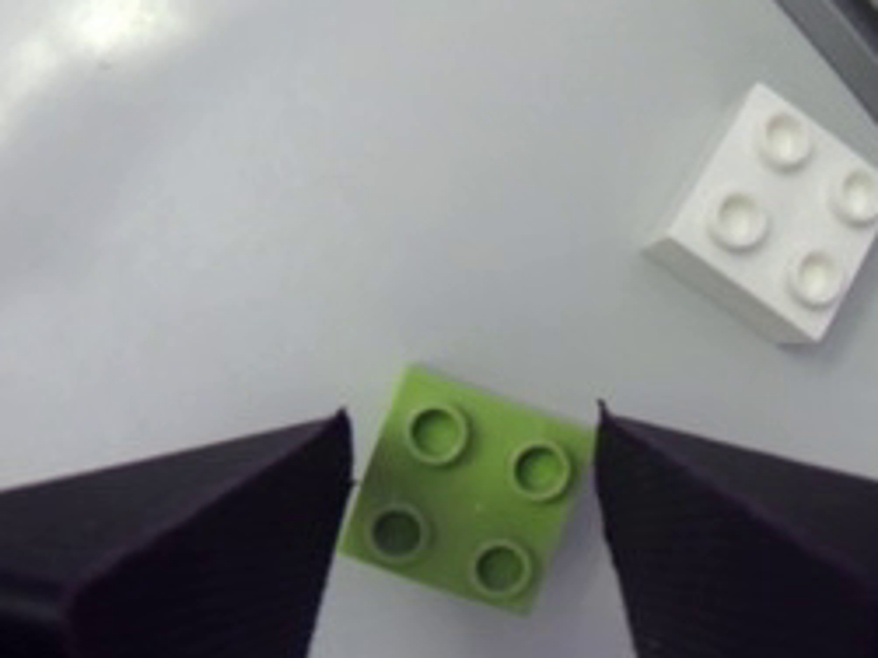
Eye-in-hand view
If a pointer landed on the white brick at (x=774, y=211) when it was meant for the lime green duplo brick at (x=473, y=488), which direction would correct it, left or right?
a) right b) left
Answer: b) left
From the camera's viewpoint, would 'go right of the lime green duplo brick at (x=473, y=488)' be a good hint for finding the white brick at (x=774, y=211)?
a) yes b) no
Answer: a) yes
